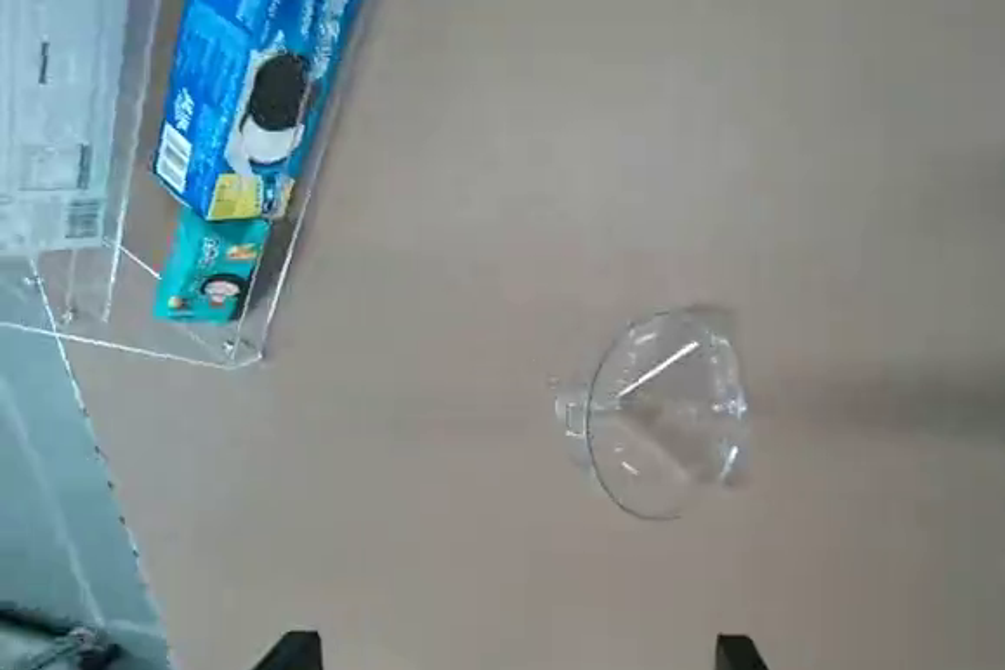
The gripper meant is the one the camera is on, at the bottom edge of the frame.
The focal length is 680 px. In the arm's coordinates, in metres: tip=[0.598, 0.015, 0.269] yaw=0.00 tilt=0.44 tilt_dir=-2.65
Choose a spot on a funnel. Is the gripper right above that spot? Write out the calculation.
Funnel: pixel (662, 412)
Where the gripper would land: (730, 371)
Gap right in the picture ≈ -0.040 m
Gap up in the picture ≈ -0.030 m
Picture right, in the arm's axes = (cos(yaw), sin(yaw)) = (cos(0.00), sin(0.00)) = (1.000, 0.000)
Picture up, in the arm's axes = (-sin(yaw), cos(yaw)) = (0.000, 1.000)
Move = gap right × picture right + gap up × picture up = -0.040 × (1.000, 0.000) + (-0.030) × (0.000, 1.000) = (-0.040, -0.030) m
Goal = tip + move = (0.598, 0.015) + (-0.040, -0.030) = (0.558, -0.015) m
Length of the move = √((-0.040)² + (-0.030)²) = 0.050 m
Lined up (within 0.02 m)? 0.050 ≥ 0.02, so no
